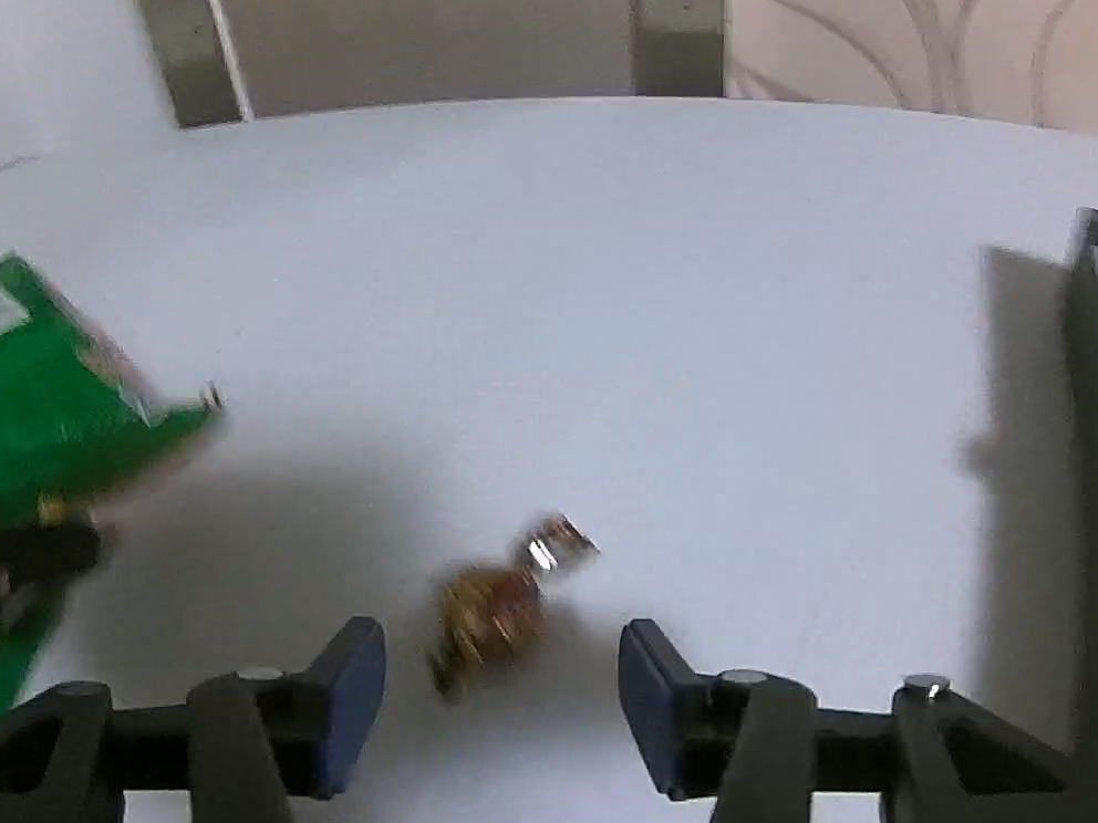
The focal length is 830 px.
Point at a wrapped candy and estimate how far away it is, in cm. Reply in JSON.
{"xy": [500, 608], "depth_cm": 20.5}
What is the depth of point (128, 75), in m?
0.580
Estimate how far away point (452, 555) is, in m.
0.228
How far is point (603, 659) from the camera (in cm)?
20.1
